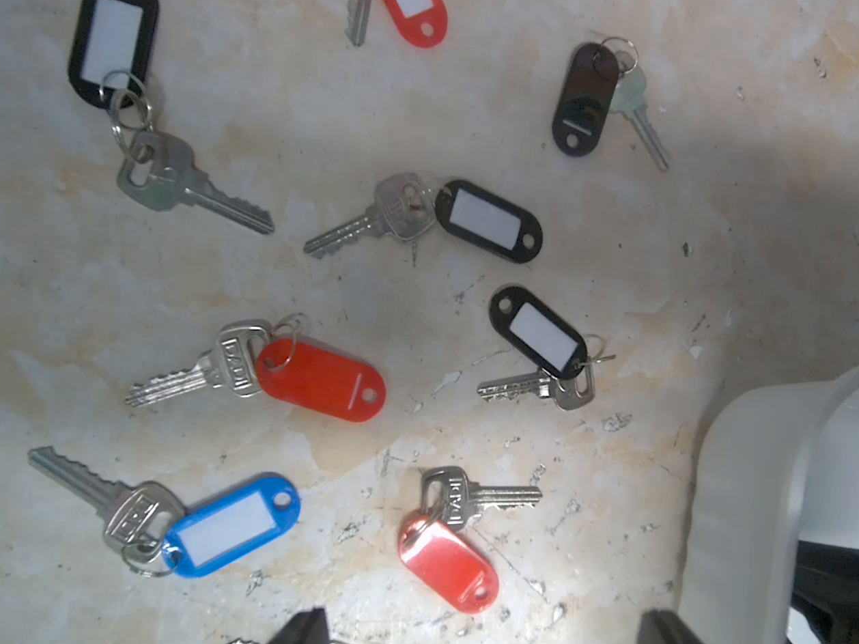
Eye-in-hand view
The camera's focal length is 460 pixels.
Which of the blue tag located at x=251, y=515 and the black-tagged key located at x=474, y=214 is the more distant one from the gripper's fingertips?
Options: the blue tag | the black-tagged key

the black-tagged key

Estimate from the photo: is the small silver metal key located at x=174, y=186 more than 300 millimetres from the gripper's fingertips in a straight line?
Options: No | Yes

No

